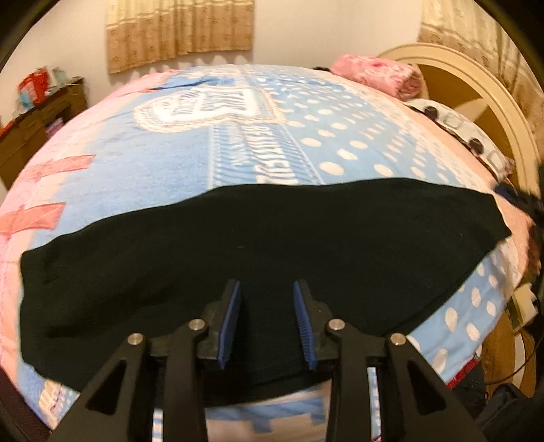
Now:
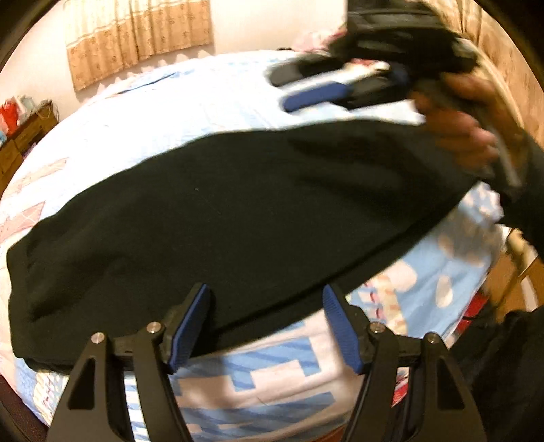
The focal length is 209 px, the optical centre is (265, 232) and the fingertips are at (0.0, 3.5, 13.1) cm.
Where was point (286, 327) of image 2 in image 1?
[306, 389]
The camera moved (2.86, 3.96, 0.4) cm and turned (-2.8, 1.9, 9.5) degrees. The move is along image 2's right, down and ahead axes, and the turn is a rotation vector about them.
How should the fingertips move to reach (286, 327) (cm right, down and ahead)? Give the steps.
Same point in image 1: (306, 389)
Lens distortion: too large to triangulate
Depth ≈ 11.4 cm
Right of the camera ≈ 1.2 cm
Down from the camera ≈ 5.6 cm
Offset = (right, down, depth) − fingertips = (1.2, 5.6, 11.4) − (0.0, 3.5, 13.1) = (1.2, 2.1, -1.7) cm
Would the fingertips close on that exact spot? maybe
